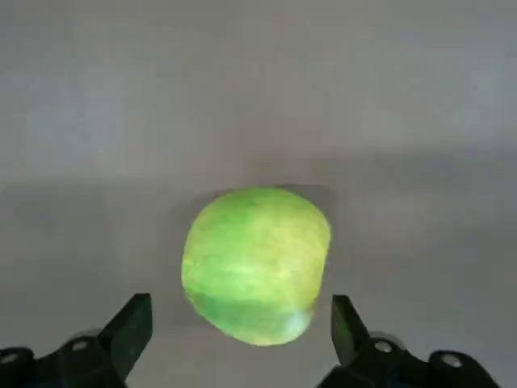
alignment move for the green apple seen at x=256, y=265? 0.7 centimeters right, then 2.4 centimeters up.
